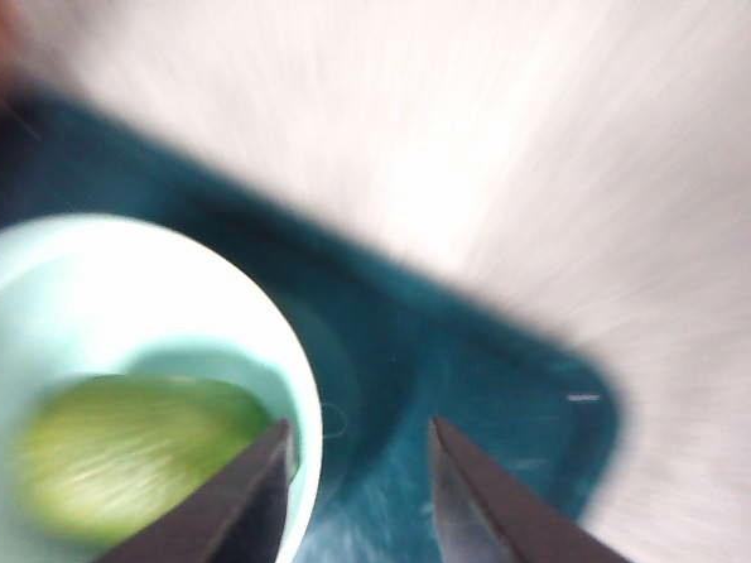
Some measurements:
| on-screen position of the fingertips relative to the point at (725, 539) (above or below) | above |
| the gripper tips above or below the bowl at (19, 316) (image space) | below |
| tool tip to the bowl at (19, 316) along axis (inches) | 3 |
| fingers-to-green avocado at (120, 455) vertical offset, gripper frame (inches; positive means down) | 1 |
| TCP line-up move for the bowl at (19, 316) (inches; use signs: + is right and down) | -4, 0 |
